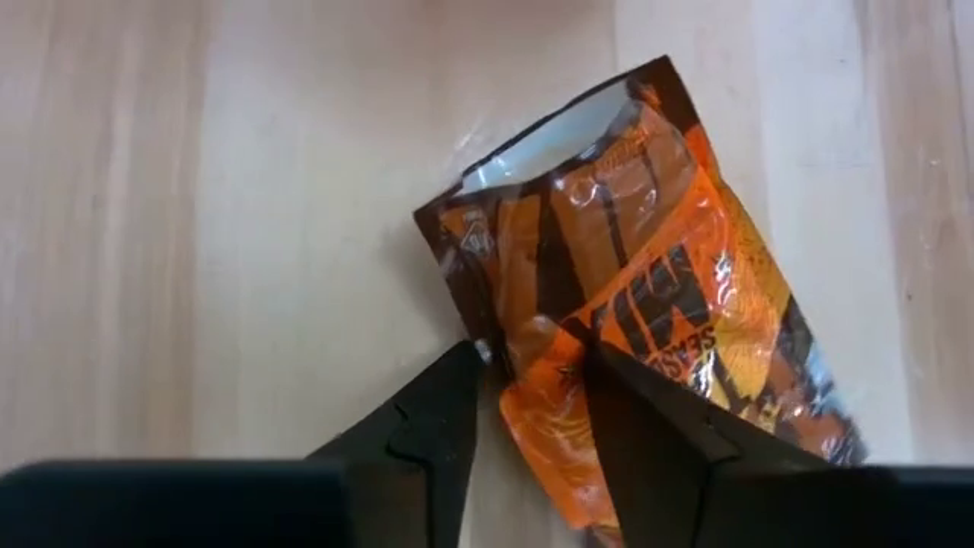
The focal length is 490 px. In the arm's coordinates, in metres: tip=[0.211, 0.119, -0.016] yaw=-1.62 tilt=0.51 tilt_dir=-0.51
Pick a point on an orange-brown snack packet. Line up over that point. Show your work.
Orange-brown snack packet: pixel (597, 244)
Spot straight below the gripper: (533, 360)
Gap right in the picture ~ 0.007 m
Gap up in the picture ~ 0.023 m
Picture right, in the arm's axes = (cos(yaw), sin(yaw)) = (cos(-1.62), sin(-1.62)) = (-0.049, -0.999)
Picture up, in the arm's axes = (-sin(yaw), cos(yaw)) = (0.999, -0.049)
Move = gap right * picture right + gap up * picture up = 0.007 * (-0.049, -0.999) + 0.023 * (0.999, -0.049) = (0.023, -0.008) m
New position = tip + move = (0.211, 0.119) + (0.023, -0.008) = (0.234, 0.111) m
Length of the move = sqrt(0.023**2 + (-0.008)**2) = 0.024 m
Lined up to begin with (within 0.02 m)? 0.024 >= 0.02, so no
